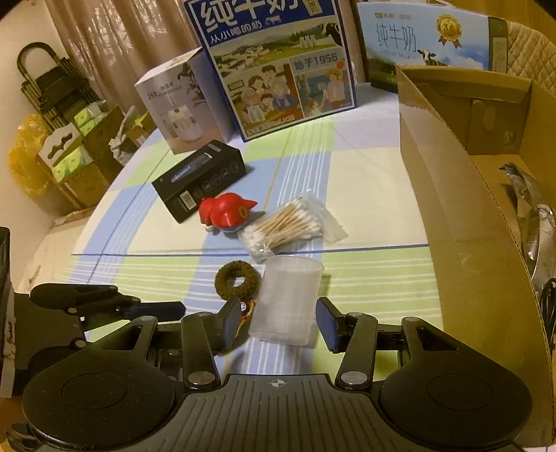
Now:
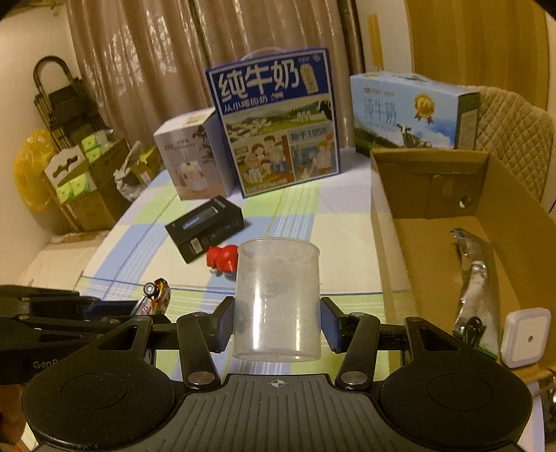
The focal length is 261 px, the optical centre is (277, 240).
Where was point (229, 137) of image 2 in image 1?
[220, 71]
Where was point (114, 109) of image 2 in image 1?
[106, 80]
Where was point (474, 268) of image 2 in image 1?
[542, 213]
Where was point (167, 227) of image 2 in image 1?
[154, 183]
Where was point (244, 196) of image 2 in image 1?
[245, 140]
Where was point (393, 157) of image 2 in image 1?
[425, 76]
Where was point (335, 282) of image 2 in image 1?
[365, 232]
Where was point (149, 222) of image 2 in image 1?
[140, 182]
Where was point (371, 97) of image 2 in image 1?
[384, 22]
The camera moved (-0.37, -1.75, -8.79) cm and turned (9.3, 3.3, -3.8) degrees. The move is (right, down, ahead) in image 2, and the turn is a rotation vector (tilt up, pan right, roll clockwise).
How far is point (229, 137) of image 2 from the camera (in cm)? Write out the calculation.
In image 1: (220, 71)
Lens distortion: too large to triangulate
Depth: about 46.4 cm
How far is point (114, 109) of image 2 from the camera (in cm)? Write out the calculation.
In image 1: (106, 80)
Lens distortion: too large to triangulate
Depth: about 146.3 cm
